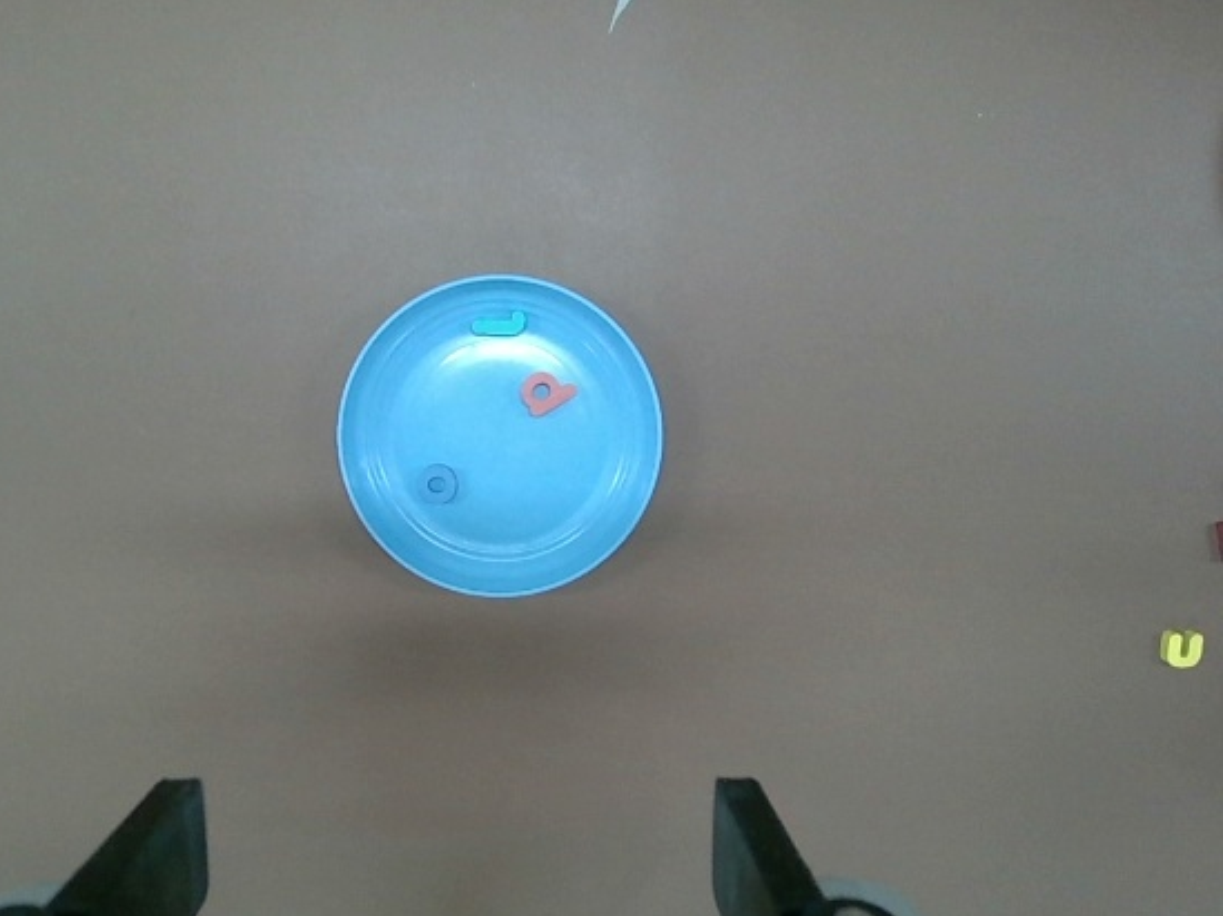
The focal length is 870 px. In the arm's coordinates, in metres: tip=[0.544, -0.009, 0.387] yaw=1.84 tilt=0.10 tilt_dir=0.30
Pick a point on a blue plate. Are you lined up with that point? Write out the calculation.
Blue plate: pixel (555, 484)
Going straight down, the gripper lands at: (498, 457)
Gap right in the image ≈ 0.035 m
Gap up in the image ≈ -0.018 m
Image right, in the arm's axes = (cos(yaw), sin(yaw)) = (cos(1.84), sin(1.84)) = (-0.266, 0.964)
Image up, in the arm's axes = (-sin(yaw), cos(yaw)) = (-0.964, -0.266)
Move = gap right * image right + gap up * image up = 0.035 * (-0.266, 0.964) + (-0.018) * (-0.964, -0.266) = (0.008, 0.039) m
New position = tip + move = (0.544, -0.009) + (0.008, 0.039) = (0.552, 0.030) m
Distance to move = sqrt(0.008^2 + 0.039^2) = 0.040 m
Lined up (within 0.02 m)? 0.040 >= 0.02, so no
